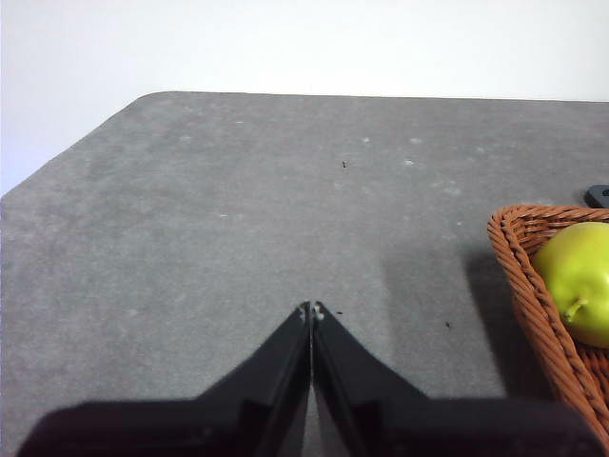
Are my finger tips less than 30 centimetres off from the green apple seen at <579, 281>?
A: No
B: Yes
B
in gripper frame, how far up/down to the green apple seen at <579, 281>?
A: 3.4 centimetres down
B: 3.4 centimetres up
A
